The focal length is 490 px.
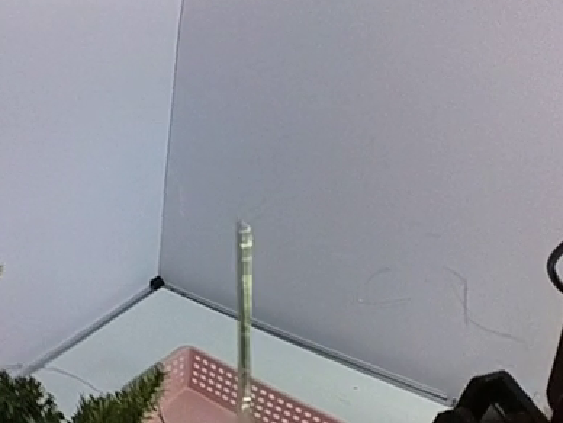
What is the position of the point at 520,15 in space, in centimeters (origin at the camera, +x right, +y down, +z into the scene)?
(36.3, -30.1, 65.6)

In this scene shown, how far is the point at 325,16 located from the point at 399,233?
38.5 cm

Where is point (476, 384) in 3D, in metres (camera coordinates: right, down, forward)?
(0.065, 0.055, 0.147)

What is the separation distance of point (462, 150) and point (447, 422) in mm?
690

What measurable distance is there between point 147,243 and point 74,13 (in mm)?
507

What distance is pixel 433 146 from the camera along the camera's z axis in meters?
0.776

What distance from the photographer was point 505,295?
2.602ft

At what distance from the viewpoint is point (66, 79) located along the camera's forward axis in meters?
0.668

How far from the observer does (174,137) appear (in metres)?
0.956

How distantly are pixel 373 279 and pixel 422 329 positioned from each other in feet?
0.431

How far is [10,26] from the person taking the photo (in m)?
0.546

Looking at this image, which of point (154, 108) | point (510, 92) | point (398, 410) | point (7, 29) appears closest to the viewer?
point (7, 29)

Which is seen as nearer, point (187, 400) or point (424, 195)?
point (187, 400)

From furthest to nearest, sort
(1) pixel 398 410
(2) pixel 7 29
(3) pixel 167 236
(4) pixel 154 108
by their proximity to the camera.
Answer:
(3) pixel 167 236, (4) pixel 154 108, (1) pixel 398 410, (2) pixel 7 29

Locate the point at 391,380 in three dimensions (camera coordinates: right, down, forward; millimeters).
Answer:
(214, 319, 897)

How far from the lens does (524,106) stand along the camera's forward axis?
0.697 m

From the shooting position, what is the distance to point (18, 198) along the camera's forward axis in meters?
0.647

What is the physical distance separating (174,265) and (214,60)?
443mm

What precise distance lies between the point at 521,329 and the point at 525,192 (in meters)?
0.247

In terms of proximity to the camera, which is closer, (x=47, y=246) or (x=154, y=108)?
(x=47, y=246)

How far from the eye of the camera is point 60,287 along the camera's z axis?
77.9cm

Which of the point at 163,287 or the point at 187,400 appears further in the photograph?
the point at 163,287

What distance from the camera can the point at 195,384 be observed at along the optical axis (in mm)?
747
